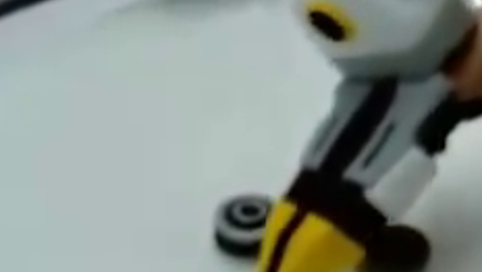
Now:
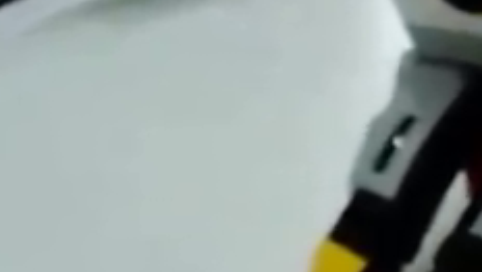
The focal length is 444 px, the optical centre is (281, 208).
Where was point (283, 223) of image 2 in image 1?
[273, 145]
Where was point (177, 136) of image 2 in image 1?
[216, 96]
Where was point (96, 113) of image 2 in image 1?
[161, 79]
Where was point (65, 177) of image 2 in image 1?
[138, 114]
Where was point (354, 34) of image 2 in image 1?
hidden
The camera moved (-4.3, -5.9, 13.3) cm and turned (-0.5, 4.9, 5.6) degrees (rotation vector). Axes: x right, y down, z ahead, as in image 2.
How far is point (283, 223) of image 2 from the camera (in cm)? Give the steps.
Match in image 1: (273, 145)
Lens distortion: small
Corrected for the turn = (273, 145) rotated by (0.5, -4.9, -5.6) degrees = (229, 144)
Disparity in y = 144 - 223 = -79 px
Pixels from centre = 144 - 208 = -64 px
Depth = (focal length * move down - pixels from centre * move ahead) / disparity = (444 * (-5.9) - (-64) * 13.3) / (-79) = (-2619.6 - (-851.2)) / (-79) = -1768.4 / (-79) = 22.4 cm
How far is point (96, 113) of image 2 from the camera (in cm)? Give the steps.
Match in image 1: (161, 79)
Lens distortion: too large to triangulate
Depth by eye ≈ 33.1 cm
